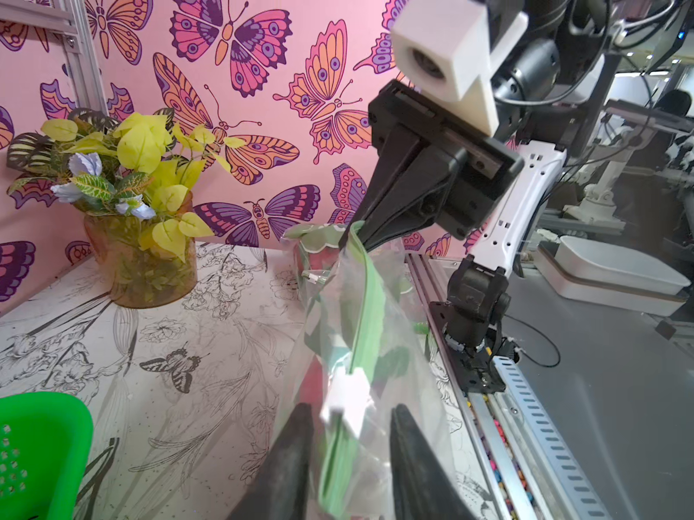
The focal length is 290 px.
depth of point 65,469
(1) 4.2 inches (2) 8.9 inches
(2)
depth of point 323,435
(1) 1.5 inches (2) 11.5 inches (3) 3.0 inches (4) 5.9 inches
(3)
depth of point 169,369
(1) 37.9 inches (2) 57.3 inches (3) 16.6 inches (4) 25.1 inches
(3)
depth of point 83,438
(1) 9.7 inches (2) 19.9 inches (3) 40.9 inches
(1)
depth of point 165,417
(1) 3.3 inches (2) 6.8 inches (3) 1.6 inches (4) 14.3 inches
(4)
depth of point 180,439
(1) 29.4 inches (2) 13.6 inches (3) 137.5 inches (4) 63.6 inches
(2)
